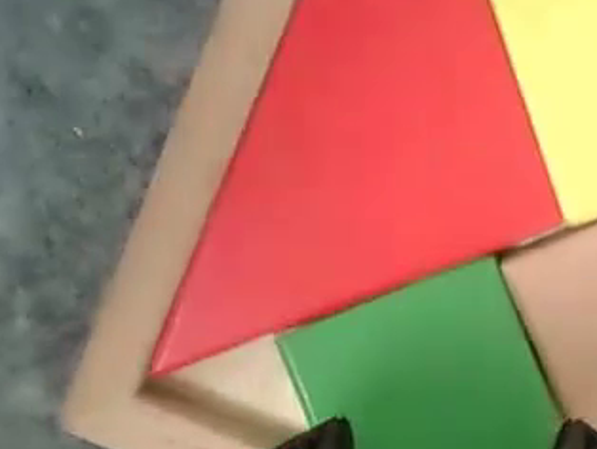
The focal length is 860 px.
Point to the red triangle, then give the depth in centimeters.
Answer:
[356,141], 13.2 centimeters

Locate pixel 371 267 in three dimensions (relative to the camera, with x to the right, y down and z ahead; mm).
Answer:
(11, 7, 134)

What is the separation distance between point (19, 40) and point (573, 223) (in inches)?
3.58

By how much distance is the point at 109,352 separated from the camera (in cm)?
14.2

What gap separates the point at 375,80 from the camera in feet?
0.429

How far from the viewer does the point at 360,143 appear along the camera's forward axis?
0.433 feet

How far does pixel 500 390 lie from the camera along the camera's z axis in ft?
0.437

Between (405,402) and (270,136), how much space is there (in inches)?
1.83

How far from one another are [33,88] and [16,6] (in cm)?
1.2

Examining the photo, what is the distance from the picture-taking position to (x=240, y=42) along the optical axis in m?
0.133

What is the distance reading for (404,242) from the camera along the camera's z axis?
0.133 m

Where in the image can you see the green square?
(423,368)

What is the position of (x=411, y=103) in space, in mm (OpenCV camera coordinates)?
(17, -18, 131)

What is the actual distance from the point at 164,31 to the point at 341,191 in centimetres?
3.8

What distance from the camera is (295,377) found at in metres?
0.137

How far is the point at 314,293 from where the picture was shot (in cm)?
13.5
